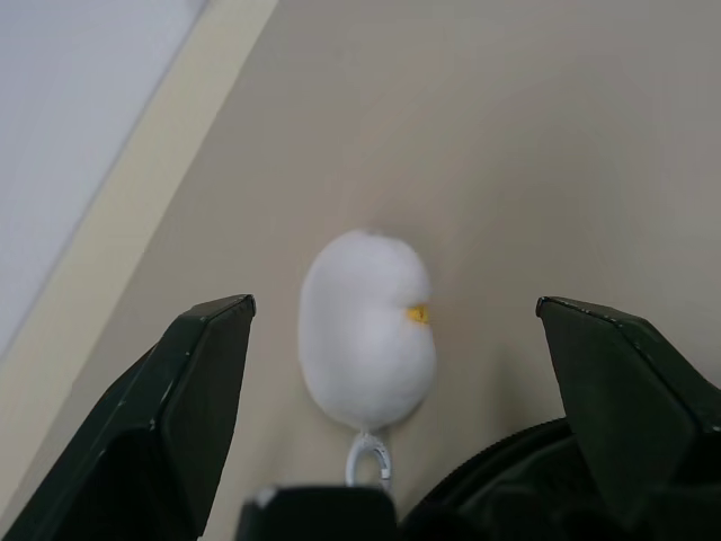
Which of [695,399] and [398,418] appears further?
[398,418]

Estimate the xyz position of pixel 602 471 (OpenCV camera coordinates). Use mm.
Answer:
(43, 35, 77)

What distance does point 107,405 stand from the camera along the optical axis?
6.1 centimetres

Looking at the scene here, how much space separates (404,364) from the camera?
0.509ft

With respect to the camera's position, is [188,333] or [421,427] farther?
[421,427]

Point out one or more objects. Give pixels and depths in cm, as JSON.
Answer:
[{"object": "fluffy white ball charm", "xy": [366, 327], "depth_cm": 16.0}]

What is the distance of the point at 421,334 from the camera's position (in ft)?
0.523

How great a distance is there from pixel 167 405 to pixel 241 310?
34mm

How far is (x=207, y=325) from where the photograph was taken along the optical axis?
74 mm

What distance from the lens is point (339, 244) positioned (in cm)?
18.5

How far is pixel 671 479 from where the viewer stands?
6.2 cm

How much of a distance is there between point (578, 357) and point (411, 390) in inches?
3.07

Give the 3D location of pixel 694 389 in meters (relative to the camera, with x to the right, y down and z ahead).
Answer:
(0.048, 0.017, 0.063)

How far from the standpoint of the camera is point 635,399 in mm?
69

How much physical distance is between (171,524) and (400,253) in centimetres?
12.1

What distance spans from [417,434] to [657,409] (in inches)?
4.15

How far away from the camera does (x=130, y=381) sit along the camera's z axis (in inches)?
2.50
